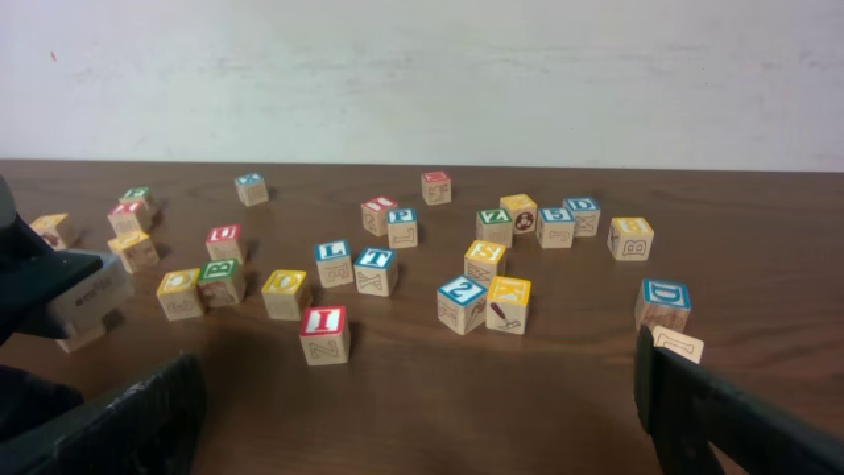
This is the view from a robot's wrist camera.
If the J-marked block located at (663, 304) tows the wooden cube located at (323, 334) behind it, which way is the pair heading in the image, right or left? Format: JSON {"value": "right"}
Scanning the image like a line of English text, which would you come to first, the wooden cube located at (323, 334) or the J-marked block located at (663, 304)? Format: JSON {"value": "the wooden cube"}
